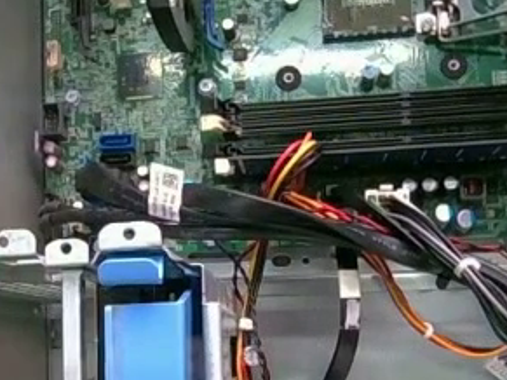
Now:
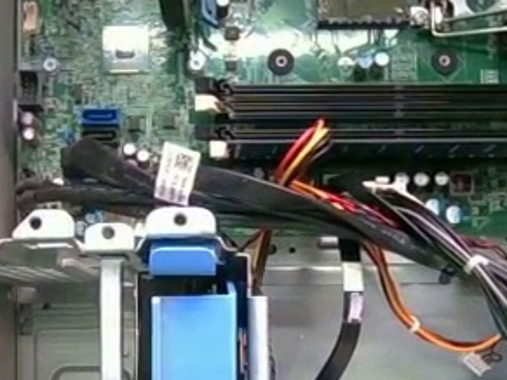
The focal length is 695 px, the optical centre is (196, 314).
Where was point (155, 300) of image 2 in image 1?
[108, 309]
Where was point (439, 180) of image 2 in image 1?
[449, 184]
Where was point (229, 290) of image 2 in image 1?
[180, 297]
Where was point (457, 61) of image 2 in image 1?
[467, 65]
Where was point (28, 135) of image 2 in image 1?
[50, 162]
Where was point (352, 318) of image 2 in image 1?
[350, 324]
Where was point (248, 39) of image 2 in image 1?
[256, 58]
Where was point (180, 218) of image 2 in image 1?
[129, 232]
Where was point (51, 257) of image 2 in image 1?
[39, 273]
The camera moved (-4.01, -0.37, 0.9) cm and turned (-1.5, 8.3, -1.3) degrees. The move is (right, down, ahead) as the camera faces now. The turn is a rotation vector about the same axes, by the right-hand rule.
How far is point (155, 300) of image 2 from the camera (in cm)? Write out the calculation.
Same point in image 1: (108, 309)
Lens distortion: small
Corrected for the turn = (108, 309) rotated by (1.5, -8.3, 1.3) degrees = (3, 287)
Shift in x = 3 - 155 = -152 px
Pixels from centre = 3 - 196 = -193 px
Depth = (focal length * move right - pixels from centre * move ahead) / shift = (695 * (-4.01) - (-193) * 0.9) / (-152) = (-2786.95 - (-173.7)) / (-152) = -2613.25 / (-152) = 17.2 cm
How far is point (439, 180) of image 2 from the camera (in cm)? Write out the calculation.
Same point in image 1: (449, 184)
Lens distortion: small
Corrected for the turn = (449, 184) rotated by (1.5, -8.3, 1.3) degrees = (344, 175)
Shift in x = 344 - 439 = -95 px
Pixels from centre = 344 - 196 = 148 px
Depth = (focal length * move right - pixels from centre * move ahead) / shift = (695 * (-4.01) - 148 * 0.9) / (-95) = (-2786.95 - 133.2) / (-95) = -2920.15 / (-95) = 30.7 cm
